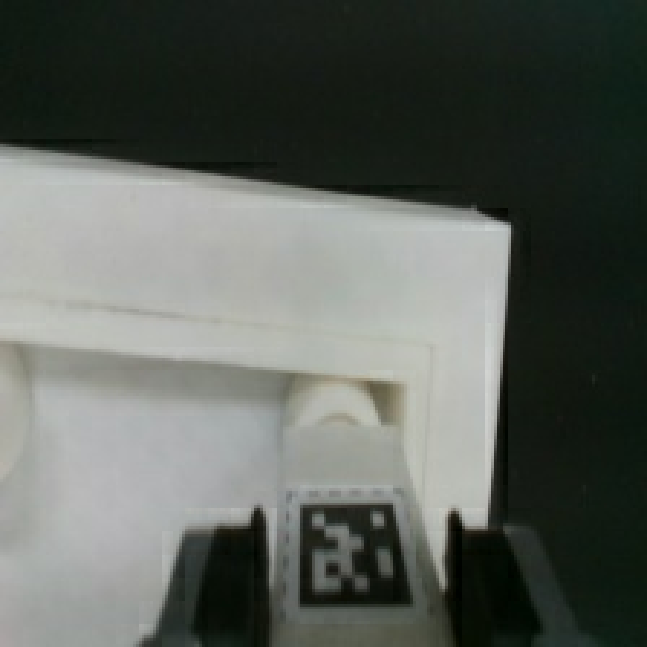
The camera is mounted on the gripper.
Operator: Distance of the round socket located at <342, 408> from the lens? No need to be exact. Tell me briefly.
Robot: Around 13 centimeters.
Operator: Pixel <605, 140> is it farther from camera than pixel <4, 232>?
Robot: Yes
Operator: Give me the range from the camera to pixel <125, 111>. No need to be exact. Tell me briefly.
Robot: About 14 centimeters.
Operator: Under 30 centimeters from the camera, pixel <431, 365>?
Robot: Yes
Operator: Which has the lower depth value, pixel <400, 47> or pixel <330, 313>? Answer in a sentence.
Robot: Pixel <330, 313> is nearer the lens.
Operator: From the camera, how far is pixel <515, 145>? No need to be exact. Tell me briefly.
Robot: Depth: 15 centimeters.
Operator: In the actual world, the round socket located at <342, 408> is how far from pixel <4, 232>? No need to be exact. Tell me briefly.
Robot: ~9 centimeters
